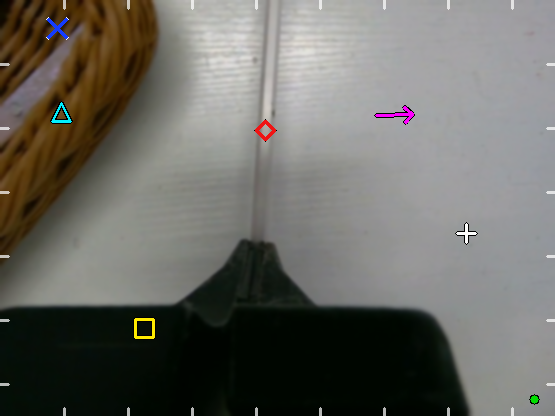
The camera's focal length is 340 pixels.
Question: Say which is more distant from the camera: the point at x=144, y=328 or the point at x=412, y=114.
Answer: the point at x=412, y=114

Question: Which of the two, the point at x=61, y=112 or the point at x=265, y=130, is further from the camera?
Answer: the point at x=265, y=130

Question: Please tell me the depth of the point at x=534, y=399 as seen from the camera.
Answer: approximately 9.0in

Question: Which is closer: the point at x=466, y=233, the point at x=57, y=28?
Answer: the point at x=57, y=28

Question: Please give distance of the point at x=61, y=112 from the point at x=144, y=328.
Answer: approximately 4.4in

